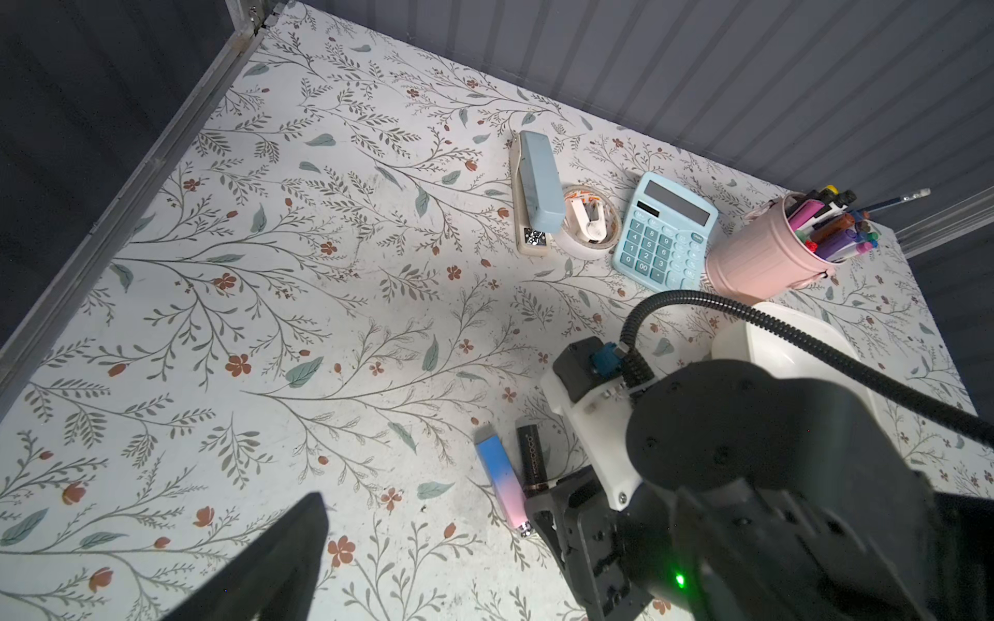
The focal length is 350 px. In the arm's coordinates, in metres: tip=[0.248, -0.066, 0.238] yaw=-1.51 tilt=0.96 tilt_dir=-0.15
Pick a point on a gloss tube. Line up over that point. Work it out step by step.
Gloss tube: pixel (492, 451)
Spot straight below the gripper: (421, 498)
Offset right in the picture: about 0.055 m
Offset up in the picture: about 0.034 m
Picture right, in the arm's axes = (cos(yaw), sin(yaw)) = (cos(-1.51), sin(-1.51)) = (0.061, -0.998)
Picture up, in the arm's axes = (-sin(yaw), cos(yaw)) = (0.998, 0.061)
Move = offset right * picture right + offset up * picture up = 0.055 * (0.061, -0.998) + 0.034 * (0.998, 0.061) = (0.037, -0.053) m
Target = tip + move = (0.248, -0.066) + (0.037, -0.053) = (0.285, -0.119) m
Length of the move = sqrt(0.037^2 + (-0.053)^2) = 0.065 m
Lined up already (within 0.02 m)? 0.065 >= 0.02, so no
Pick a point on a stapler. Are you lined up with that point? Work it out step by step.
Stapler: pixel (536, 190)
Spot straight below the gripper: (421, 498)
Offset right in the picture: about 0.090 m
Offset up in the picture: about 0.274 m
Picture right, in the arm's axes = (cos(yaw), sin(yaw)) = (cos(-1.51), sin(-1.51)) = (0.061, -0.998)
Picture up, in the arm's axes = (-sin(yaw), cos(yaw)) = (0.998, 0.061)
Move = offset right * picture right + offset up * picture up = 0.090 * (0.061, -0.998) + 0.274 * (0.998, 0.061) = (0.279, -0.073) m
Target = tip + move = (0.248, -0.066) + (0.279, -0.073) = (0.527, -0.139) m
Length of the move = sqrt(0.279^2 + (-0.073)^2) = 0.288 m
Lined up (within 0.02 m)? 0.288 >= 0.02, so no
